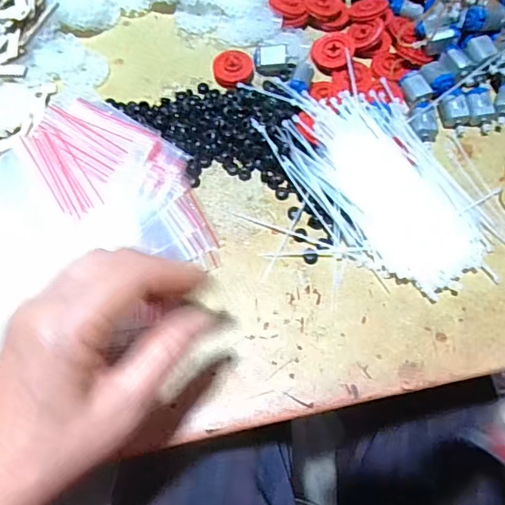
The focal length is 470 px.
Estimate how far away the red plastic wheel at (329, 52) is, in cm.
39.0
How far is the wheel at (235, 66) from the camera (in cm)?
38.8
